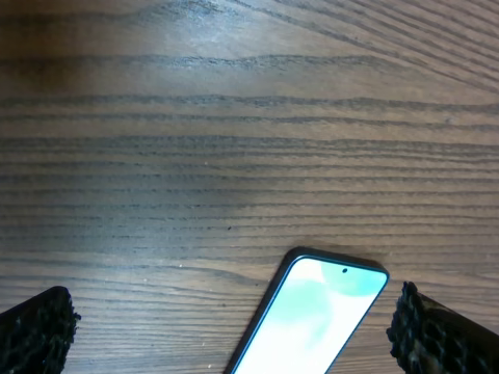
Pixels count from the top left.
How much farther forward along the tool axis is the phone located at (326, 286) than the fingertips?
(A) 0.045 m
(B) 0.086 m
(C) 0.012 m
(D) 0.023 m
B
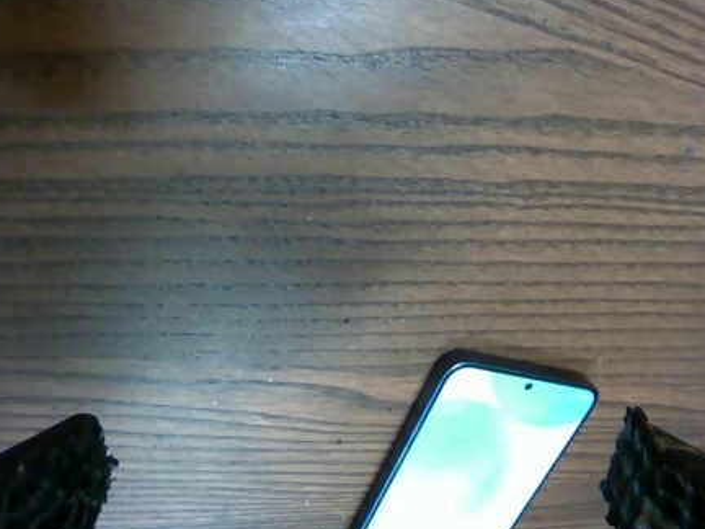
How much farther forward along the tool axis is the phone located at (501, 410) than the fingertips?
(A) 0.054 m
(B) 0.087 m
B
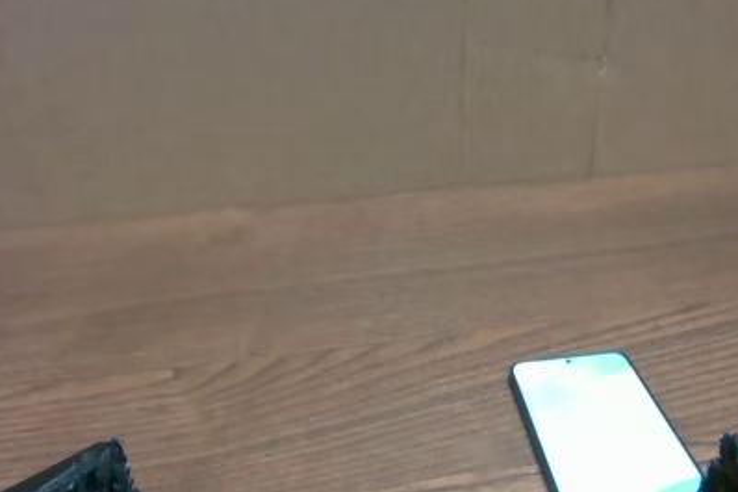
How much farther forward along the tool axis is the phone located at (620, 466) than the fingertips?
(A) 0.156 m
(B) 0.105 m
A
